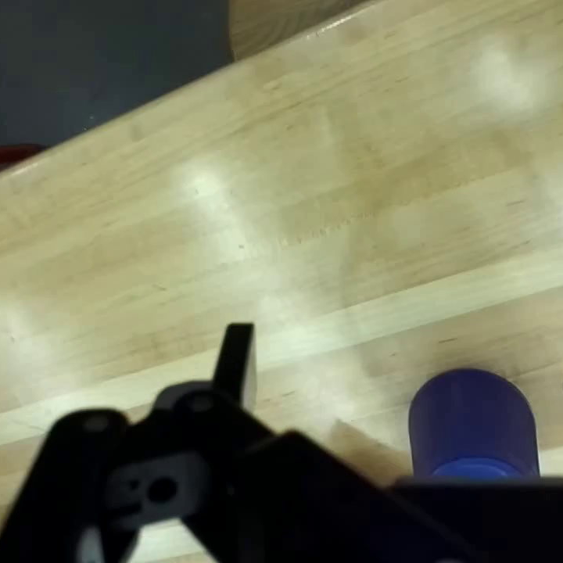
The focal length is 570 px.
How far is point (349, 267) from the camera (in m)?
0.381
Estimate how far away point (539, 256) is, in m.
0.353
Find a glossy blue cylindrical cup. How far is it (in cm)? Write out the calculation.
Position in the image: (472, 427)
Edges: (409, 427), (533, 421)
Size in pixels = √((533 - 409)² + (427 - 421)²) = 124 px
Actual size ≈ 7.4 cm
Depth = focal length × actual size / size in pixels = 570 × 7.4 / 124 = 34.0 cm
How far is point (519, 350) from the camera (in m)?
0.368
